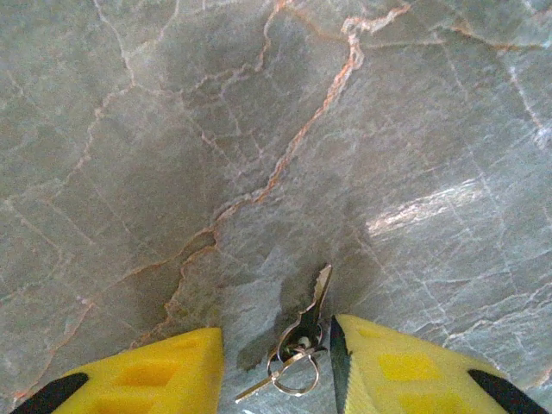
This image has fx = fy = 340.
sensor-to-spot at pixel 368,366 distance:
6.5 cm.
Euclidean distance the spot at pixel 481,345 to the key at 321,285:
5.9 cm.
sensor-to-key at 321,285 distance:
9.1 cm.
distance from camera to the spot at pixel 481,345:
10.5 cm.
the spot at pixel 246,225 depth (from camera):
8.3 cm.
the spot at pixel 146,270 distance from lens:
8.4 cm.
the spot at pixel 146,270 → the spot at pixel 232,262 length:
2.1 cm.
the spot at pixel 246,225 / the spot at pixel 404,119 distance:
4.4 cm.
